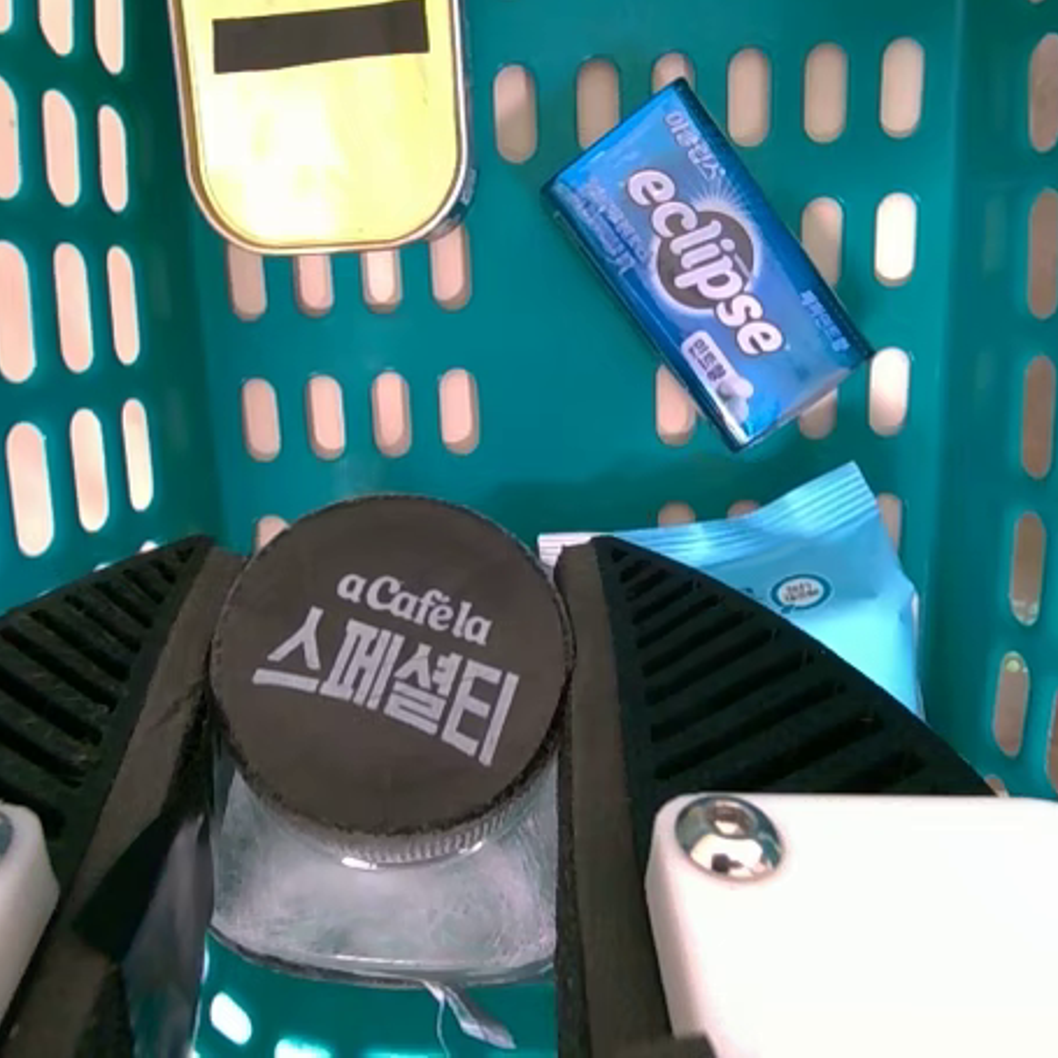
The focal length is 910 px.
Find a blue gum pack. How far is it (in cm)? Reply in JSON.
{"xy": [712, 261], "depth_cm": 20.1}
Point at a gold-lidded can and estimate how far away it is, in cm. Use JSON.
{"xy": [319, 94], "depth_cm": 17.4}
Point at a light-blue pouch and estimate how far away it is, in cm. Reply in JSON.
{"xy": [796, 566], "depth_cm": 21.2}
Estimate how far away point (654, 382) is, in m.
0.230
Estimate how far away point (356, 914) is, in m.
0.102
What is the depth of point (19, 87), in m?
0.170
